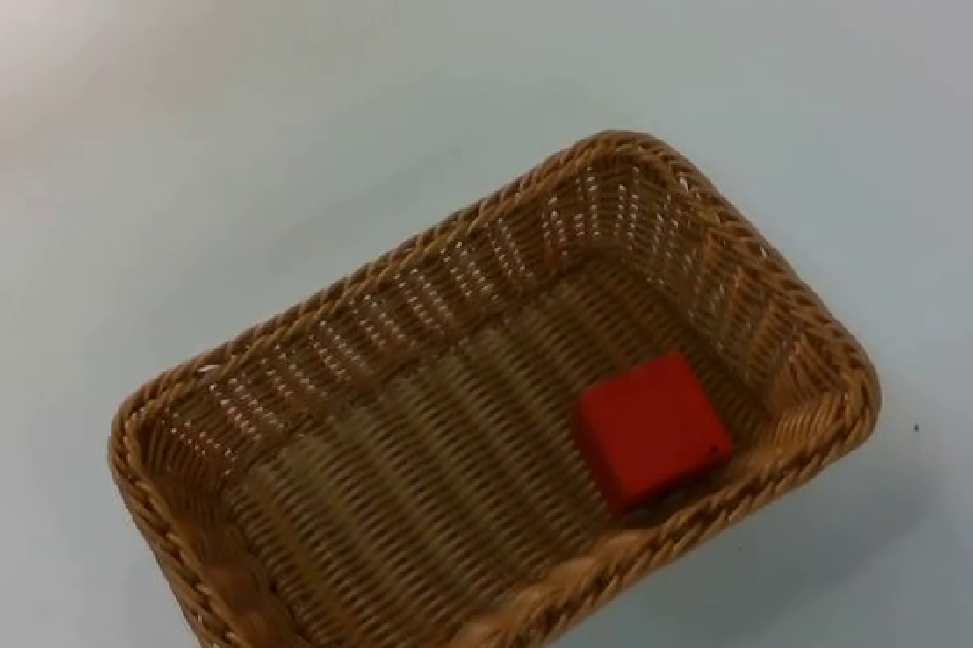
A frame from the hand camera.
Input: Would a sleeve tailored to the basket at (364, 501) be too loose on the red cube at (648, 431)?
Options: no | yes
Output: yes
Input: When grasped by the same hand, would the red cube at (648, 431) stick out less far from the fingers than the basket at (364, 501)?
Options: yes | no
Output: yes
